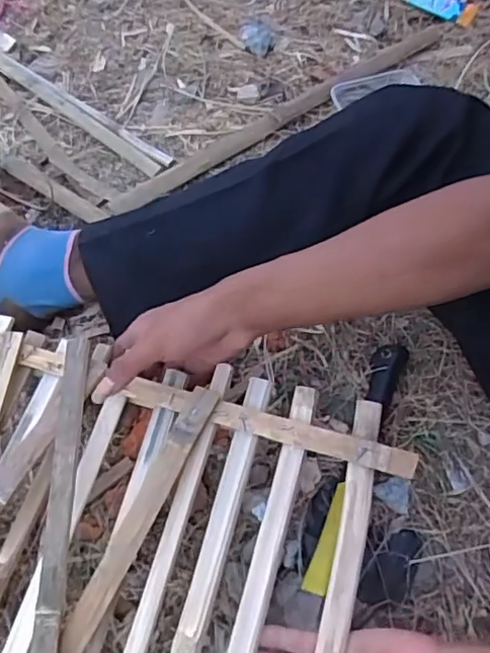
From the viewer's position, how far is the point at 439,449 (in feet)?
1.73

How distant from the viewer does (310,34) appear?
2.714 ft

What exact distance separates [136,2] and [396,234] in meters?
0.72

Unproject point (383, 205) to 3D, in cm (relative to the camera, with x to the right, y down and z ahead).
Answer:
(11.7, -10.3, 49.3)

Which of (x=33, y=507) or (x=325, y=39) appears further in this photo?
(x=325, y=39)

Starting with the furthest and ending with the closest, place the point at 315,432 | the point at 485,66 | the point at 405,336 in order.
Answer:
the point at 485,66
the point at 405,336
the point at 315,432

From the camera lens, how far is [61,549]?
0.44 meters

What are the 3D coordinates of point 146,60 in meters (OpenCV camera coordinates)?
(-0.141, -0.380, 0.834)

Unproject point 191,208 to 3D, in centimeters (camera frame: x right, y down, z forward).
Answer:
(-5.0, -11.3, 55.9)

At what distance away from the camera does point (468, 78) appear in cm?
75.6

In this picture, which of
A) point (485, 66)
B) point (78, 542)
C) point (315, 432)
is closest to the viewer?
point (315, 432)

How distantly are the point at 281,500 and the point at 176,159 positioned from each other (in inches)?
17.49

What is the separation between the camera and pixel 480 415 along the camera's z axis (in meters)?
0.54

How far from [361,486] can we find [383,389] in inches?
4.86

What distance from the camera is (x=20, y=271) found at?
1.979 ft

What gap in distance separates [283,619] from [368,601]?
0.07 m

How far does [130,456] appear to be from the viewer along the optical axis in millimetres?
561

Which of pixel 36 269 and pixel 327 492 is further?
pixel 36 269

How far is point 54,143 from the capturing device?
768 mm

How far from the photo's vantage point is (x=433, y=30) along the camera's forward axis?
0.80 meters

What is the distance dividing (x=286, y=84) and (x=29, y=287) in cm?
41.9

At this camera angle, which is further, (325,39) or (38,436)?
(325,39)

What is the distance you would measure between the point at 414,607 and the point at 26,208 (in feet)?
1.99
